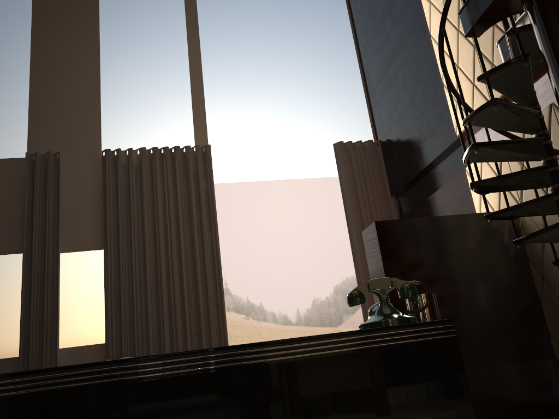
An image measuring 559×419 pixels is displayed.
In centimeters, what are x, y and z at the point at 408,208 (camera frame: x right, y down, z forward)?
(161, -2, 605)

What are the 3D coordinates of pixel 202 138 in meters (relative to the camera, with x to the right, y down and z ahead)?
(-1.00, -0.92, 6.30)

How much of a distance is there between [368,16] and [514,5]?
14.8 ft

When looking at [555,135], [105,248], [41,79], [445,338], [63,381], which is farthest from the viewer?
[41,79]

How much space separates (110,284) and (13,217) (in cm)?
140

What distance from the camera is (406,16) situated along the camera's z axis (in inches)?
221

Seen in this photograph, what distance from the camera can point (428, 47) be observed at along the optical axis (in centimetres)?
519

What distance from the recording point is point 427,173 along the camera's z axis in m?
5.52

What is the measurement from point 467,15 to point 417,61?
2865mm

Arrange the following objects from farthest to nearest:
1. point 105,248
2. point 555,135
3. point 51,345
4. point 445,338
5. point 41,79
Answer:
point 41,79 > point 105,248 > point 51,345 > point 555,135 > point 445,338

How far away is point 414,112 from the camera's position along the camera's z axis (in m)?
5.58

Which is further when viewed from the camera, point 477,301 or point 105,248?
point 105,248

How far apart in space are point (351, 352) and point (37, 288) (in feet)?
16.8

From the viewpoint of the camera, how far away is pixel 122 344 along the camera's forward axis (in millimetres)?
5262

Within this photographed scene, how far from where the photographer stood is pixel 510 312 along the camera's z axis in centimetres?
368

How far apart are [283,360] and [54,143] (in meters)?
5.73

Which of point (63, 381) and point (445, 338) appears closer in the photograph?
point (63, 381)

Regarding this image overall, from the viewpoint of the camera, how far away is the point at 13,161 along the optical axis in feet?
19.1

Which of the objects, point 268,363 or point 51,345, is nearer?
point 268,363

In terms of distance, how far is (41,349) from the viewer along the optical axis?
5.16 m

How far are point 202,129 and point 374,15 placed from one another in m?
2.77

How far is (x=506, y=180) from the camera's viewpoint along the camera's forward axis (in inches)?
113

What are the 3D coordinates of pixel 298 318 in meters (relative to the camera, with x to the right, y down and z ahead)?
(0.26, 1.45, 6.39)
